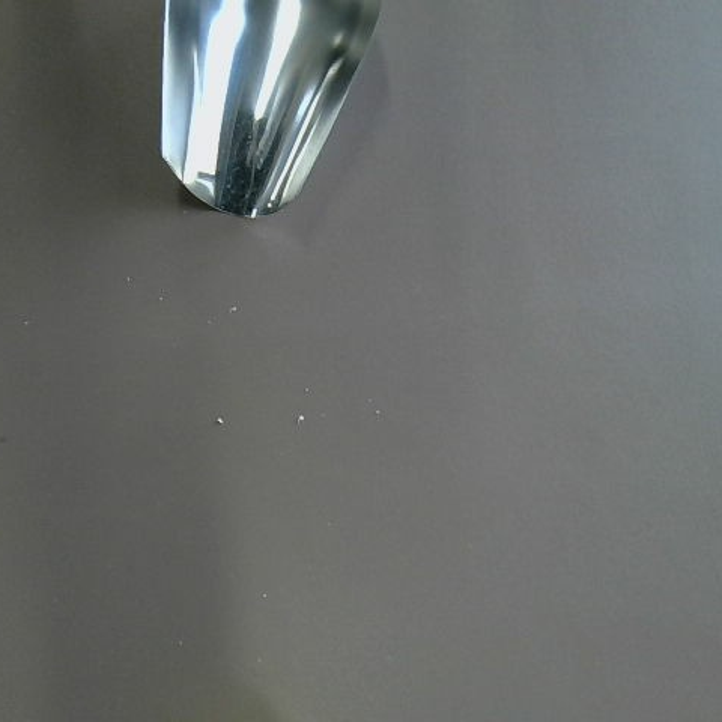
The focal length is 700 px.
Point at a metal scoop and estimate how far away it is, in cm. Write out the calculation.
Pixel: (257, 71)
Edges: (163, 109), (339, 109)
Apparent size = 339 − 163 = 176 px
Real size ≈ 8.2 cm
Distance from the camera = focal length × real size / apparent size = 700 × 8.2 / 176 = 32.6 cm
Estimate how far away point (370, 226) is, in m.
0.347
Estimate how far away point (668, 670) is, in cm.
34.1
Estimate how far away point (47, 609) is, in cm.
33.8
